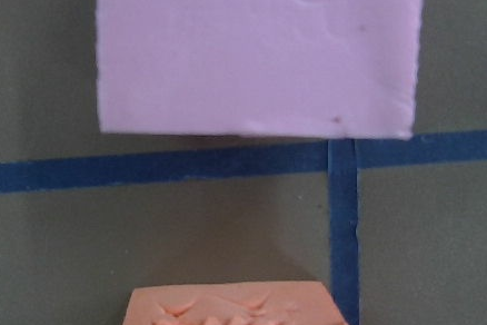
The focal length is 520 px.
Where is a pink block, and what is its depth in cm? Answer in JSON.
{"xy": [258, 5], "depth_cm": 9.9}
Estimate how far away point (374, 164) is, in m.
0.166
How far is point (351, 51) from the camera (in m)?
0.101
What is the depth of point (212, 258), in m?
0.169
